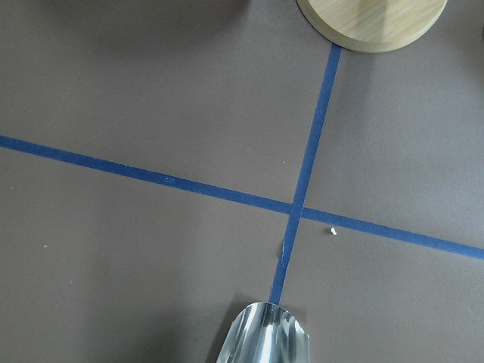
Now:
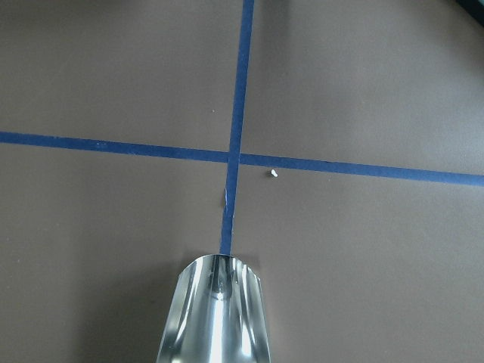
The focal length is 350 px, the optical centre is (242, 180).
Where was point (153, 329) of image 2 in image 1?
out of view
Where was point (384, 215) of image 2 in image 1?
[433, 287]
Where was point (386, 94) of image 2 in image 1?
[452, 169]
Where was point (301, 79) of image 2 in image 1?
[373, 142]
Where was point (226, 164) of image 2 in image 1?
[288, 215]
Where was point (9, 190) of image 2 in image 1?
[73, 212]
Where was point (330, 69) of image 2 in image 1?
[402, 137]
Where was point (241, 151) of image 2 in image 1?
[304, 205]
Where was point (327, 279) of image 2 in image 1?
[369, 341]
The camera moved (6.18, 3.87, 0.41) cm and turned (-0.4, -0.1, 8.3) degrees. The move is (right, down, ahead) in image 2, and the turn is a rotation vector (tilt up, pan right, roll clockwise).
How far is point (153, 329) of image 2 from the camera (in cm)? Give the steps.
In image 1: out of view, so can't triangulate
Depth by eye ≈ 32.0 cm
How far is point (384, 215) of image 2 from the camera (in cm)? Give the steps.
In image 1: (433, 287)
Lens distortion: small
Without the rotation = (433, 287) rotated by (0.4, 0.1, -8.3) degrees = (447, 256)
Shift in x = 447 - 384 = 63 px
Pixels from centre = 447 - 242 = 205 px
Depth = (focal length * move right - pixels from centre * move ahead) / shift = (350 * 6.18 - 205 * 0.41) / 63 = (2163 - 84.05) / 63 = 2078.95 / 63 = 33.0 cm
